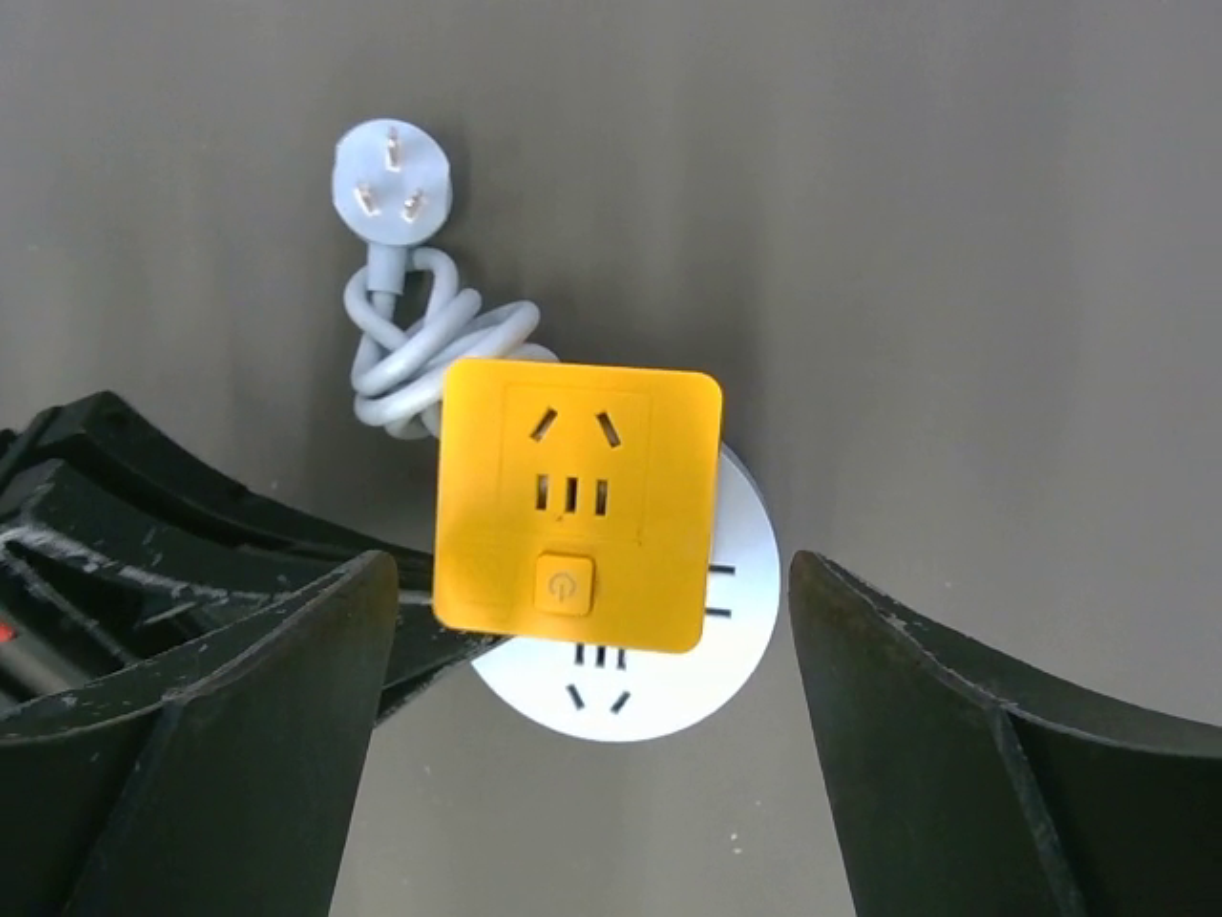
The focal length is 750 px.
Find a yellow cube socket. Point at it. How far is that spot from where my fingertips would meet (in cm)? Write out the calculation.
Where the fingertips would meet: pixel (592, 566), depth ≈ 14.9 cm
Yellow cube socket: pixel (579, 469), depth ≈ 15.5 cm
Ahead = object depth − fingertip depth = 15.5 − 14.9 = 0.6 cm
Right of the fingertips ≈ -0.3 cm
Down from the fingertips ≈ -1.9 cm
Distance = √(ahead² + right² + down²) = √(0.6² + (-0.3)² + (-1.9)²) = 2.0 cm
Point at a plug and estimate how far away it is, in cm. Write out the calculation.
Location: (392, 195)
Edge pixels: (392, 119), (392, 293)
Apparent size = 293 − 119 = 174 px
Real size ≈ 5.0 cm
Distance from the camera = focal length × real size ÷ apparent size = 750 × 5.0 ÷ 174 = 21.6 cm
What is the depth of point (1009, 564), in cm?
23.2
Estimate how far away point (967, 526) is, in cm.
23.2
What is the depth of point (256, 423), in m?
0.261
